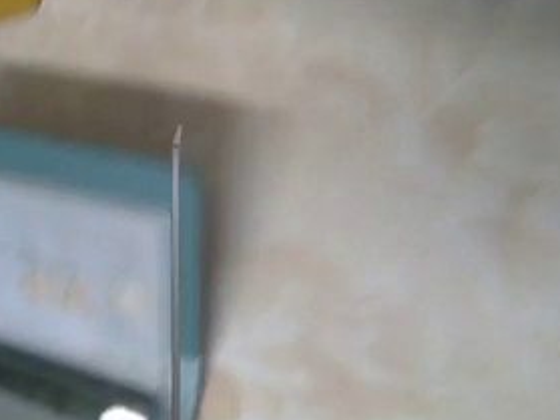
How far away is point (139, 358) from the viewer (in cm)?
22.6

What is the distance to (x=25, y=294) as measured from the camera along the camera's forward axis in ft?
0.783

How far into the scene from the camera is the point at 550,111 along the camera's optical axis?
0.198 metres

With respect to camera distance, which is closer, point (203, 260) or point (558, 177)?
point (558, 177)

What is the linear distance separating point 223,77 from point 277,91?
0.058 feet

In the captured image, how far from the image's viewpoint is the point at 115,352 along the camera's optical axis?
0.229 metres

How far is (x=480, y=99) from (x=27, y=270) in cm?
13.8

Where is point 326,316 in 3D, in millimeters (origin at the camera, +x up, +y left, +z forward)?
(-28, -12, 218)

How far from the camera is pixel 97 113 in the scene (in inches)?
9.63

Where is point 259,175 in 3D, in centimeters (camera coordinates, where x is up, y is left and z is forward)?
(1.0, 0.6, 22.5)

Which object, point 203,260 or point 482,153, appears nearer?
point 482,153

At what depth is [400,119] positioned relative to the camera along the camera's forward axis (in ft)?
0.692

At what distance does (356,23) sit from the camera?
0.705 ft

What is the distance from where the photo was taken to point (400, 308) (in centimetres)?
21.1

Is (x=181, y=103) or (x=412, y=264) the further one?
(x=181, y=103)

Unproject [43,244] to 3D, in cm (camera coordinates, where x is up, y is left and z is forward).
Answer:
(-1.0, 7.0, 22.8)

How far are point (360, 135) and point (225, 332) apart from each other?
2.67 inches

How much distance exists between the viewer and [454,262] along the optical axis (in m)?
0.207

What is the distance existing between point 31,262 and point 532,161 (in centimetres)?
14.3

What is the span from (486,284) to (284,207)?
0.056 m
